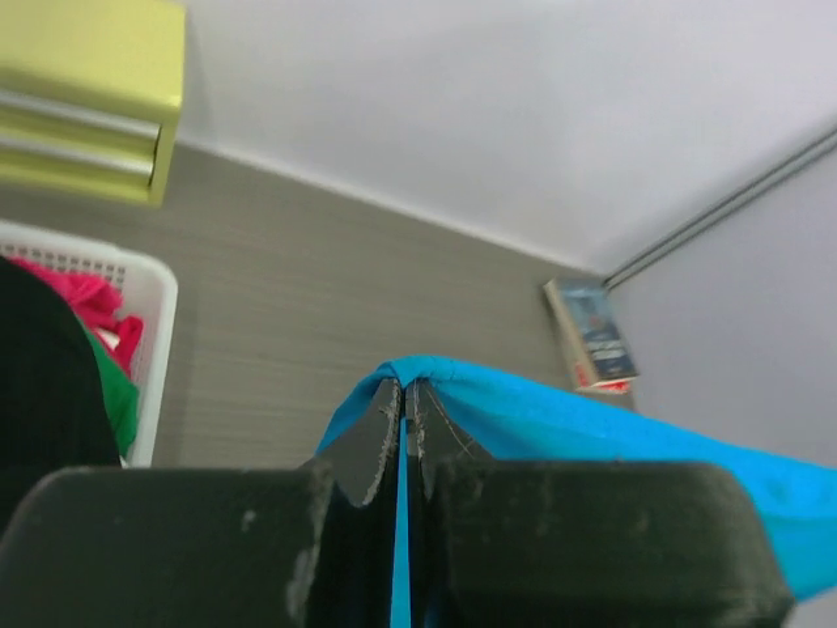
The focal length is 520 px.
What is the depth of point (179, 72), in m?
0.54
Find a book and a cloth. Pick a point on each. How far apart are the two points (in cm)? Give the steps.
Book: pixel (594, 347), depth: about 94.0 cm
Cloth: pixel (94, 300), depth: about 50.5 cm
Offset in the image plane: about 64.7 cm
Depth offset = 94.0 - 50.5 = 43.5 cm
Straight-line distance = sqrt(offset in the image plane^2 + depth offset^2) = sqrt(64.7^2 + 43.5^2) = 78.0 cm
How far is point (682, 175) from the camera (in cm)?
89.9
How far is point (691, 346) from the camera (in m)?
0.98
